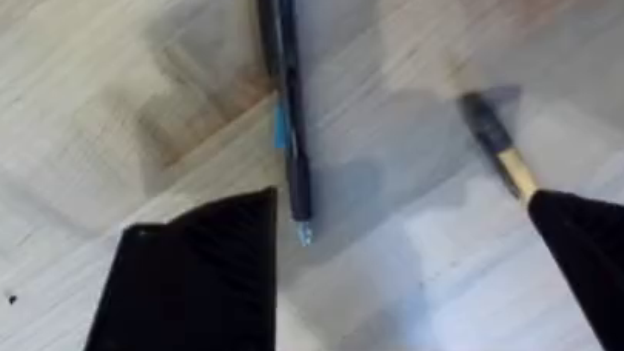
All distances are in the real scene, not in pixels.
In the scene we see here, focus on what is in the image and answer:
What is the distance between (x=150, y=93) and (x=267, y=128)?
5.8 centimetres

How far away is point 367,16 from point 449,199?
10.7 cm

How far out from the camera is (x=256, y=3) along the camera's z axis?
250 millimetres

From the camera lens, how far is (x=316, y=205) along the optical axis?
0.290m

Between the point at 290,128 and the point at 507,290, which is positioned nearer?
the point at 290,128

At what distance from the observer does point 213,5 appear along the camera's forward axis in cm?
24.7

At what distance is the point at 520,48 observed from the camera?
281 mm

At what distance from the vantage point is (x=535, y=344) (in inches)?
13.79

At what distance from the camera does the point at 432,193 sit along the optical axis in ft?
0.983

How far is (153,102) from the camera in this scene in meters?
0.257

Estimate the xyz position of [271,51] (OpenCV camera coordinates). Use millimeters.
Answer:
(-19, -57, 255)

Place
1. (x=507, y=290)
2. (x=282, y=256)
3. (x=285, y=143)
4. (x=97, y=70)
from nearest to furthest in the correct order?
1. (x=97, y=70)
2. (x=285, y=143)
3. (x=282, y=256)
4. (x=507, y=290)

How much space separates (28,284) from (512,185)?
252 mm

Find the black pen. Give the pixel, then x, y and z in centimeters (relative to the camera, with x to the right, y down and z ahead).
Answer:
[284, 85], at (-1.3, -4.2, 25.8)

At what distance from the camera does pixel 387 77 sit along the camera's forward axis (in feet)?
0.897

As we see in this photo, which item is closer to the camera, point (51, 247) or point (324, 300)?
point (51, 247)

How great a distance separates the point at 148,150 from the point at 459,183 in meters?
0.161

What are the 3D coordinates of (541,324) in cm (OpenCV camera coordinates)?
(13.6, 8.8, 34.5)
